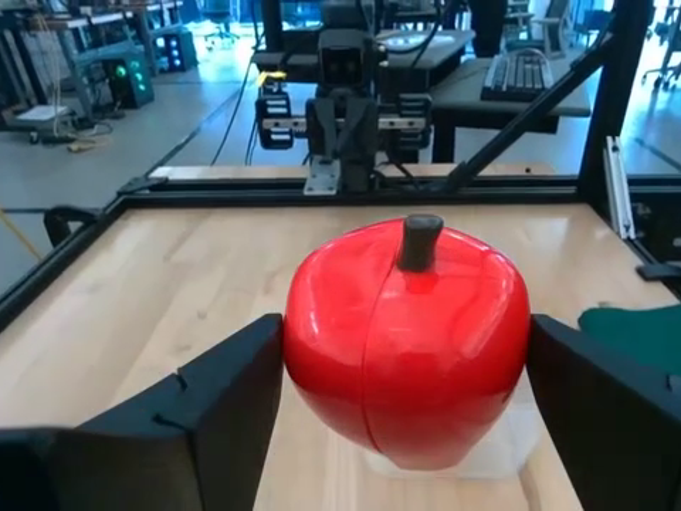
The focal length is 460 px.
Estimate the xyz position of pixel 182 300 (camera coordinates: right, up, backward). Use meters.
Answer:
(-0.175, -0.050, -0.521)

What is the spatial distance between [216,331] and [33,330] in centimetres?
19.3

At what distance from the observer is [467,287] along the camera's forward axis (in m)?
0.093

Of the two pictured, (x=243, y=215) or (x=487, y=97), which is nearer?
(x=243, y=215)

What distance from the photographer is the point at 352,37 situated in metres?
0.468

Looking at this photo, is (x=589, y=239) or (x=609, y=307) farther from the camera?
(x=589, y=239)

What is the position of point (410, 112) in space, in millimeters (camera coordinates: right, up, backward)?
(74, 150, -480)

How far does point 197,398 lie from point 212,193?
2.310 ft

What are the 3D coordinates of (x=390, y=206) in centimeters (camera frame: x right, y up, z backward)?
(7.8, 7.5, -70.3)

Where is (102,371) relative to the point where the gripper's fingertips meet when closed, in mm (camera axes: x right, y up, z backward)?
(-234, -86, -323)

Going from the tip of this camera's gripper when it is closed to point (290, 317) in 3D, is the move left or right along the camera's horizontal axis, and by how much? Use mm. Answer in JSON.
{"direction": "left", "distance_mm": 28}

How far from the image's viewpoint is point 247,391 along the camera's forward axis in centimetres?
7.9

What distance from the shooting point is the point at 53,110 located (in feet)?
13.039

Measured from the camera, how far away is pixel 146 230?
66.8 cm

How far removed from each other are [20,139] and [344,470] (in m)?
4.643

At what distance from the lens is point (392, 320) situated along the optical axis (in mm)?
89

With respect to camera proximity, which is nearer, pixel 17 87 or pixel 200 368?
pixel 200 368

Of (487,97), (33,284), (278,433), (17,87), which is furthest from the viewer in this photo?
(17,87)

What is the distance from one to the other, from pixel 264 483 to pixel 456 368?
0.945 ft

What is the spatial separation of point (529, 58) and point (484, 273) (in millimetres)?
1338

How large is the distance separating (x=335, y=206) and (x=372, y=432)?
62.8 cm

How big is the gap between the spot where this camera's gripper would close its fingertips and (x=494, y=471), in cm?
26.8

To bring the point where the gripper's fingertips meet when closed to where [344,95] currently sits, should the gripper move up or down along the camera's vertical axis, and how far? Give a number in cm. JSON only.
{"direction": "up", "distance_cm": 18.4}

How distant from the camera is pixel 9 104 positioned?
4095 mm

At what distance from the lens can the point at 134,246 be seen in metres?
0.633

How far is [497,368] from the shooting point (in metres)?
0.089

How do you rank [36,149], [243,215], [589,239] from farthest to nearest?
[36,149], [243,215], [589,239]
